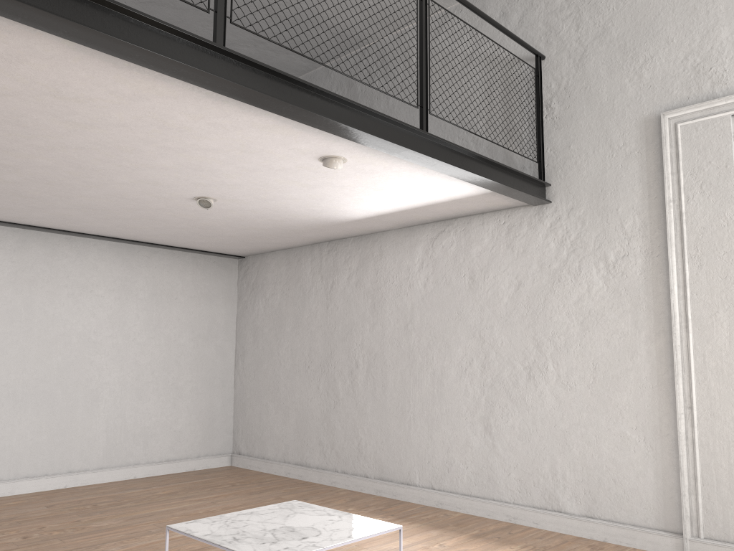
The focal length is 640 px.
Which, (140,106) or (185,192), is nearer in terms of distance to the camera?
(140,106)

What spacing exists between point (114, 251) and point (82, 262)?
1.15ft

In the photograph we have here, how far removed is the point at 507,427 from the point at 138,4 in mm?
4933

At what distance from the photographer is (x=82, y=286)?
6.39 meters

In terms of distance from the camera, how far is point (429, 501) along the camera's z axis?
5424 mm

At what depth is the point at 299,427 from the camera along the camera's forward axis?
671 cm

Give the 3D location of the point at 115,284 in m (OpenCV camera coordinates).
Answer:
(-2.62, 0.04, 6.63)

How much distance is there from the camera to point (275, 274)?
285 inches

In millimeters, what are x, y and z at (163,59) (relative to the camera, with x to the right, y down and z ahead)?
(-834, -906, 2600)

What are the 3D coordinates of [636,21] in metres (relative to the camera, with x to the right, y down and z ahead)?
(1.95, -1.88, 4.60)

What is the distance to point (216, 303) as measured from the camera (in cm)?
750

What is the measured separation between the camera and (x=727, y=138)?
13.5ft

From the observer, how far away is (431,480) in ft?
17.9

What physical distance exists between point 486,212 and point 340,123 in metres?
2.33

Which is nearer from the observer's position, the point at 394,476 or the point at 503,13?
the point at 503,13

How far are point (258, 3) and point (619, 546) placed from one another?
17.4ft

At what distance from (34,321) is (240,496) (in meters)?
2.57

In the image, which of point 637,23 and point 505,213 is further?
point 505,213

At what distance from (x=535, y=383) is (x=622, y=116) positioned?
6.80ft

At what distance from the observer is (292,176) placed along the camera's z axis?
429cm

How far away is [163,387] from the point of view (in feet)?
22.7

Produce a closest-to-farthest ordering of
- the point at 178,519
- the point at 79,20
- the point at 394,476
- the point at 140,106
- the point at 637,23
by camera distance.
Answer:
the point at 79,20 < the point at 140,106 < the point at 637,23 < the point at 178,519 < the point at 394,476

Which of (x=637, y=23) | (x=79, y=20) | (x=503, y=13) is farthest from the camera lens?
(x=503, y=13)
